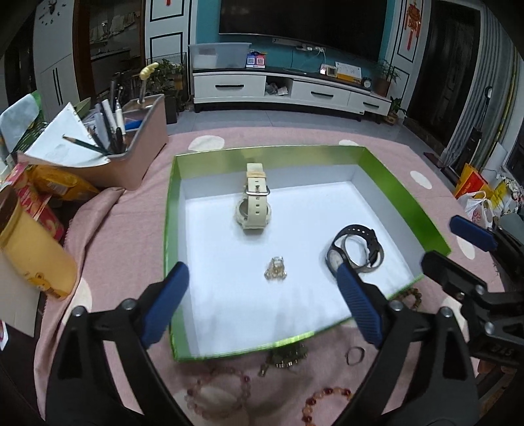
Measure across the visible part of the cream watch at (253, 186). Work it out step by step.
Real size ≈ 7.8 cm
Opposite edges: (253, 163), (253, 229)
Size in the image = 229 − 163 = 66 px
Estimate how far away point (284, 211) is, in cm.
26.5
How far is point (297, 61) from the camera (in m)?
1.581
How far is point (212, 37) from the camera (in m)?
1.291
